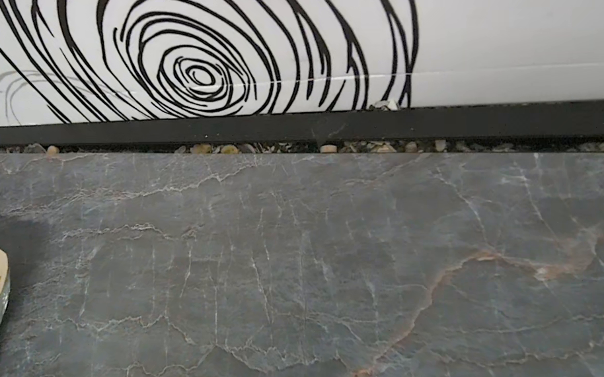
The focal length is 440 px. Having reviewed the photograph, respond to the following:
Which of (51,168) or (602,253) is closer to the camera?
(602,253)

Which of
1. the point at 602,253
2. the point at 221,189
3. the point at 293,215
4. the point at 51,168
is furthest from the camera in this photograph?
the point at 51,168

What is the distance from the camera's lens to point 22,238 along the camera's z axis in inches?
12.58

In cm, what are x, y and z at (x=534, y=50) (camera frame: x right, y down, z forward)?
(12.4, -7.0, 24.9)

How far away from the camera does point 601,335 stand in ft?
0.68

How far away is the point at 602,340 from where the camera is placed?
206 millimetres

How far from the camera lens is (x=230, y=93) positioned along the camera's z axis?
322 mm

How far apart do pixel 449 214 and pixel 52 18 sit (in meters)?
0.28

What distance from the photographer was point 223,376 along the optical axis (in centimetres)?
24.1

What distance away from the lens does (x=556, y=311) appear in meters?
0.21

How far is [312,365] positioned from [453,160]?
0.421ft

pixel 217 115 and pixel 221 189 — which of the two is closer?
pixel 221 189

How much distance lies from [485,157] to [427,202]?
0.127ft

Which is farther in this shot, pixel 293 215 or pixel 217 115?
pixel 217 115

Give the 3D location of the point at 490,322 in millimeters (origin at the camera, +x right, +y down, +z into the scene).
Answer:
(87, 58, 219)

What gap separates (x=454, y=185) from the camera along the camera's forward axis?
249 mm

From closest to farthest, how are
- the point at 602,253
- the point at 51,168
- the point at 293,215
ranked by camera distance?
1. the point at 602,253
2. the point at 293,215
3. the point at 51,168

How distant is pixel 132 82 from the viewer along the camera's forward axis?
0.33 meters

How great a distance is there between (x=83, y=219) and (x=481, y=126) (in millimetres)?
273

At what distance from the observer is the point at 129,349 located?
10.29 inches

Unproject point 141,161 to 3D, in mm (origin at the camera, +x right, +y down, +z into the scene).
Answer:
(-120, -19, 317)

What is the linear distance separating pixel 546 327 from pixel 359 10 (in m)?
0.17

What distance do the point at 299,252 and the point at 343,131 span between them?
86 mm
